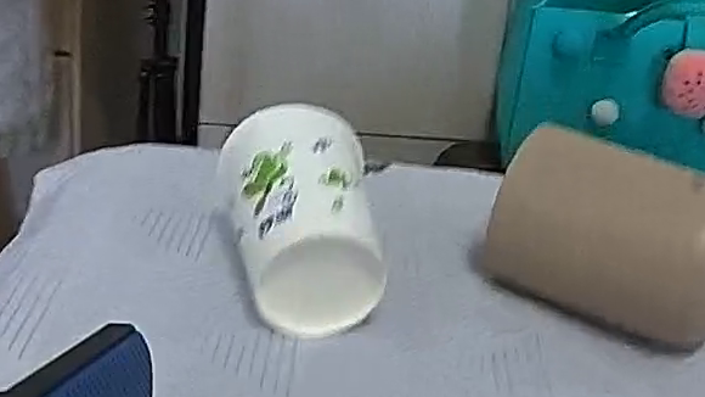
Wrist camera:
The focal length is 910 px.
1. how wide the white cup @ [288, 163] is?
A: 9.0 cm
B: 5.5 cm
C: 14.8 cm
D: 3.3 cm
B
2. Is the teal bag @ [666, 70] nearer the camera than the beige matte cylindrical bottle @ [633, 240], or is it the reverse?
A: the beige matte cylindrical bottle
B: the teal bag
A
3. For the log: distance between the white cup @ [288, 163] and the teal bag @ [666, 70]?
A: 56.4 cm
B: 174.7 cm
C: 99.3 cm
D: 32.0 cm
A
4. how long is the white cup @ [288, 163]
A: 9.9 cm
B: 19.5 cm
A
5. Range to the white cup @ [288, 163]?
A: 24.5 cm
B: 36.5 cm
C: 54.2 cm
B
